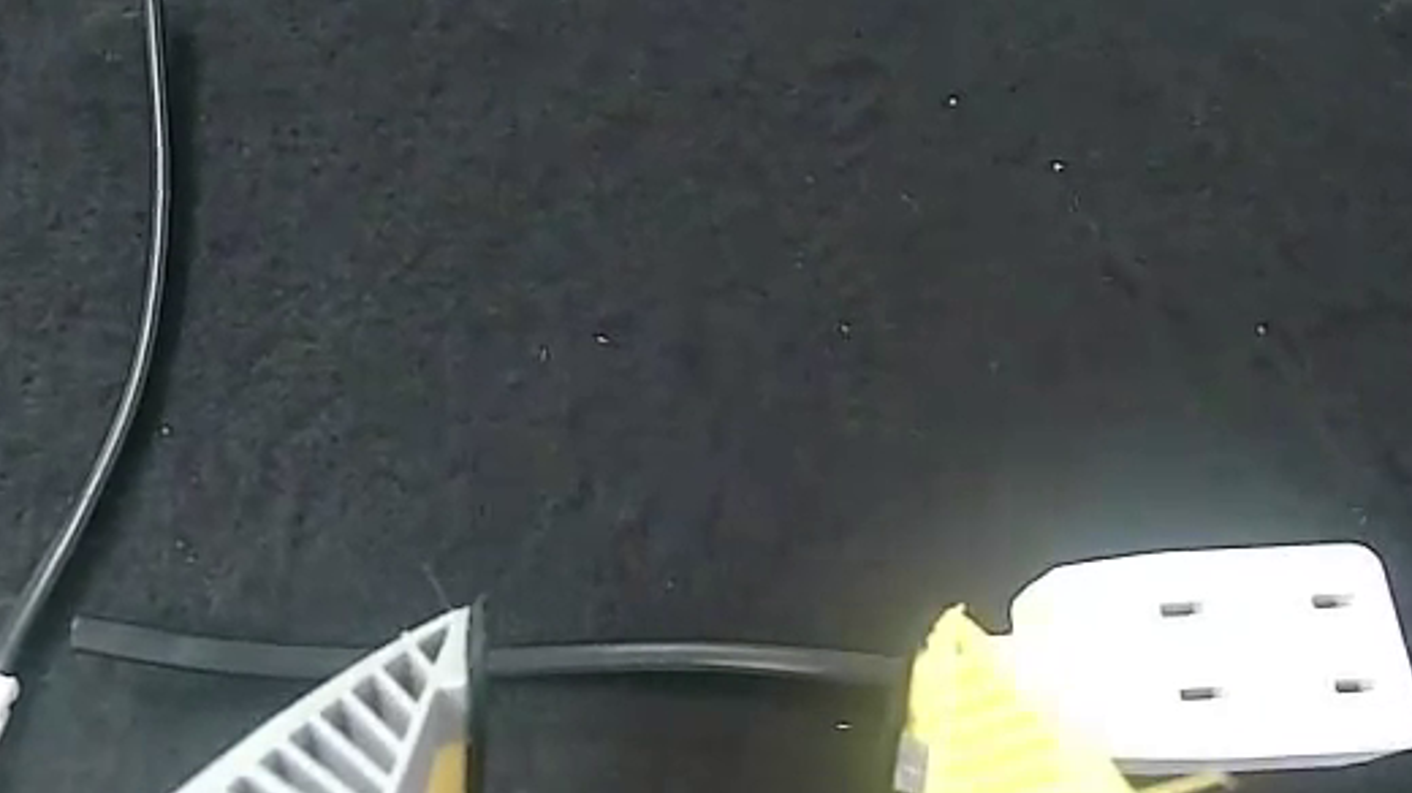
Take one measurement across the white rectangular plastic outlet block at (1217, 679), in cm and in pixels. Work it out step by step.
Actual size ≈ 3.1 cm
Edge pixels: (1209, 548), (1224, 773)
Size in the image = √((1224 - 1209)² + (773 - 548)²) = 225 px
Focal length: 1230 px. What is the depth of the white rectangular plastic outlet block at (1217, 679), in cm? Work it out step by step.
Distance from the camera = focal length · actual size / size in the image = 1230 · 3.1 / 225 = 16.9 cm
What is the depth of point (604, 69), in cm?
23.6
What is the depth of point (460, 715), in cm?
11.3
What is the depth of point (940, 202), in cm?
22.5
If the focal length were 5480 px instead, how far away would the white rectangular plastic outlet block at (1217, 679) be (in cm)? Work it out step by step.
Distance from the camera = focal length · actual size / size in the image = 5480 · 3.1 / 225 = 75.5 cm
